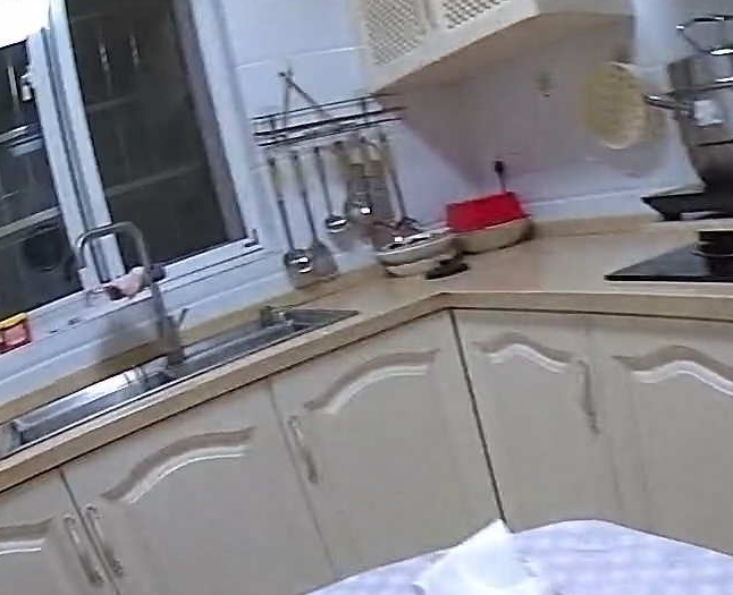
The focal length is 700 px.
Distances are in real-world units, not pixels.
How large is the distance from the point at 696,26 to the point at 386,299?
0.890 metres

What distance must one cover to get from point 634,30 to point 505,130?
58.7 cm

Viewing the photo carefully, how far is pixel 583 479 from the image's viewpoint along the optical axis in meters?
1.274

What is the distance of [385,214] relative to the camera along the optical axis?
210.0cm

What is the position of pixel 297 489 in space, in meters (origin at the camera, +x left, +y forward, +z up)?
(0.143, 1.352, -0.374)

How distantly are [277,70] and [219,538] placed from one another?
1316mm

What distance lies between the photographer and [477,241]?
1.988 metres

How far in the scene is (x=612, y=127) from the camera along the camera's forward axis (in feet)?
5.404

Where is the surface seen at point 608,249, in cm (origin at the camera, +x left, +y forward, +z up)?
(-54.1, 151.7, 11.7)

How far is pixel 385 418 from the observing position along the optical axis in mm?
1442

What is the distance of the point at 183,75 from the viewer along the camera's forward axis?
193.4 cm

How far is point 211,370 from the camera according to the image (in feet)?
4.473

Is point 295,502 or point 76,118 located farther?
point 76,118

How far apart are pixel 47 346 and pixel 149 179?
0.537m

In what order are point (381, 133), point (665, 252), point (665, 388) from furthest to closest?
point (381, 133) → point (665, 252) → point (665, 388)

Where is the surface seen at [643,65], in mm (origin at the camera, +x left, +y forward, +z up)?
(-638, 1538, 585)

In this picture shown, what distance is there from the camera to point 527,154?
2.006m

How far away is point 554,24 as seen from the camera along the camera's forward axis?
1530 millimetres

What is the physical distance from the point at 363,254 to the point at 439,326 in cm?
62.3

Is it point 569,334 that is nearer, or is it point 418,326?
point 569,334

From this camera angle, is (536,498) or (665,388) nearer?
(665,388)

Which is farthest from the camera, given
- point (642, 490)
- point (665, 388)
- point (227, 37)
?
point (227, 37)

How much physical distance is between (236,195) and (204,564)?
107.1 centimetres
